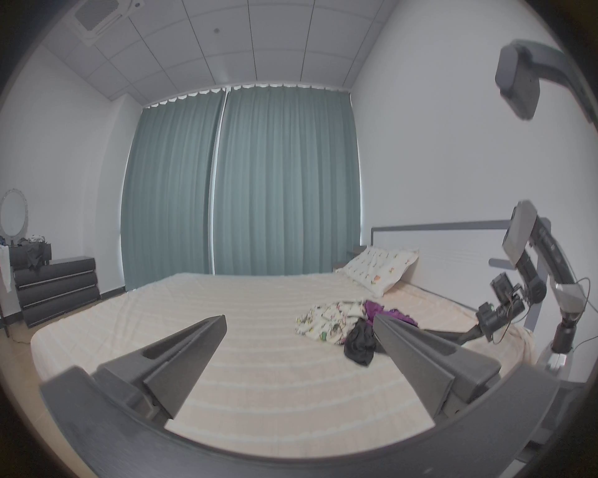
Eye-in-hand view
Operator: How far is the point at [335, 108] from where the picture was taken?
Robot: 183.6 cm.
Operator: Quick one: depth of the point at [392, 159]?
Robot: 122.9 cm.
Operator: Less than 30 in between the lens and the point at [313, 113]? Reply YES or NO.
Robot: NO.
